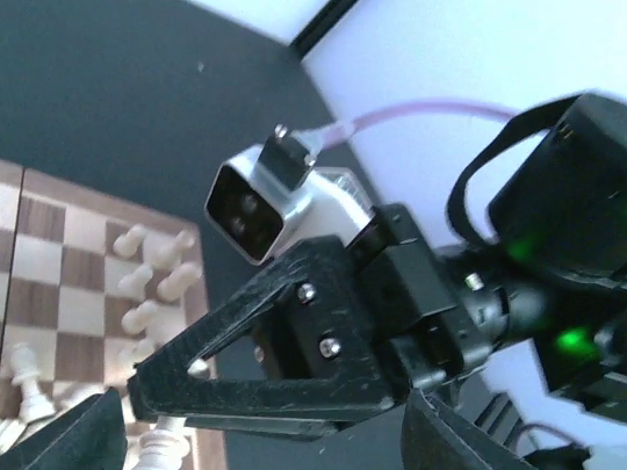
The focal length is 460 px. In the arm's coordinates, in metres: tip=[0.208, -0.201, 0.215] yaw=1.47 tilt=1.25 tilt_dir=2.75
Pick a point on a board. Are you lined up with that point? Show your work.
Board: at (2, 260)
Where the gripper would land if it went straight down: (153, 467)
Error right in the picture ≈ -0.048 m
Error up in the picture ≈ 0.135 m
Picture right, in the arm's axes = (cos(yaw), sin(yaw)) = (cos(1.47), sin(1.47)) = (0.101, 0.995)
Picture up, in the arm's axes = (-sin(yaw), cos(yaw)) = (-0.995, 0.101)
Move = error right × picture right + error up × picture up = -0.048 × (0.101, 0.995) + 0.135 × (-0.995, 0.101) = (-0.139, -0.034) m
Target = tip + move = (0.208, -0.201) + (-0.139, -0.034) = (0.069, -0.235) m
Length of the move = √((-0.139)² + (-0.034)²) = 0.143 m
Lined up (within 0.02 m)? 0.143 ≥ 0.02, so no
